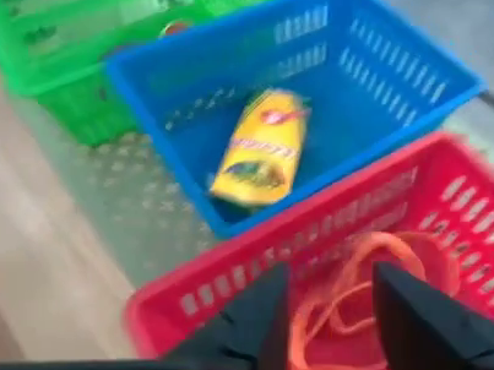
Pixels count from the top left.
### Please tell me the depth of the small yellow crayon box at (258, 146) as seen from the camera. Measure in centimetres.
It's 19.7 centimetres away.

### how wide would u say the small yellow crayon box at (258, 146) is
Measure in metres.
Probably around 0.037 metres.

